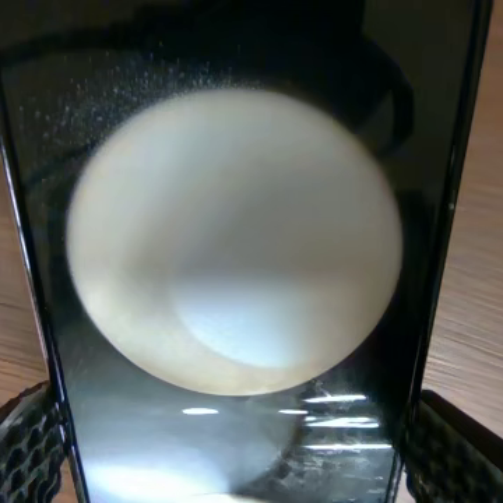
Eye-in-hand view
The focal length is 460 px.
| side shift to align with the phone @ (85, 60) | 2.2 centimeters left. |
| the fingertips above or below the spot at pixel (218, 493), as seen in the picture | Above. |
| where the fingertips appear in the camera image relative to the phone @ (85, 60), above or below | Below. |
